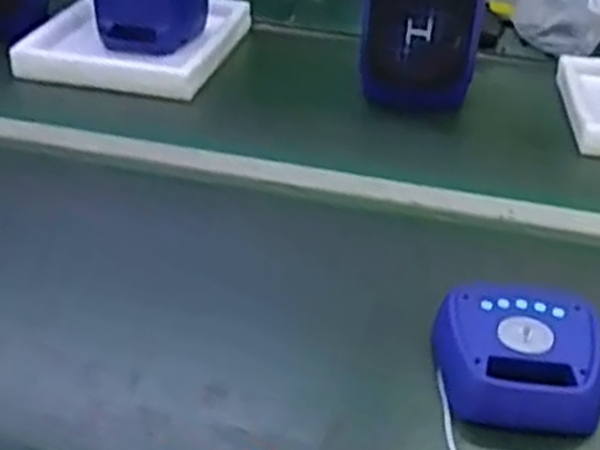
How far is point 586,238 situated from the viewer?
100.4 cm

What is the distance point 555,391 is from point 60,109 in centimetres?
98.8

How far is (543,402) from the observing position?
2.407 feet

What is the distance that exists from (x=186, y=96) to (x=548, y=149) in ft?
1.871

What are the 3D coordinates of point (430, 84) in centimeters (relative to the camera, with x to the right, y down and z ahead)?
(20.0, -21.0, 128.9)

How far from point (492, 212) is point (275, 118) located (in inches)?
15.66

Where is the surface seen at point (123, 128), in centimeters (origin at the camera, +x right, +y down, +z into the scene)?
(-26.9, -14.7, 133.9)

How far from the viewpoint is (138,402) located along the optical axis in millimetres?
748

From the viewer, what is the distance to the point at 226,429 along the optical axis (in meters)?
0.741

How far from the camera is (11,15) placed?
147.8 cm

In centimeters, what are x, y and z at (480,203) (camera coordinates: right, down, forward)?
(23.0, -2.6, 107.0)

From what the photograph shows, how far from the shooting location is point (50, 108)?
1.441 m

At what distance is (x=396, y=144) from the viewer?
4.350 ft

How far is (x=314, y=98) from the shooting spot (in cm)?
136.3

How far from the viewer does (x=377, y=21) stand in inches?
48.95
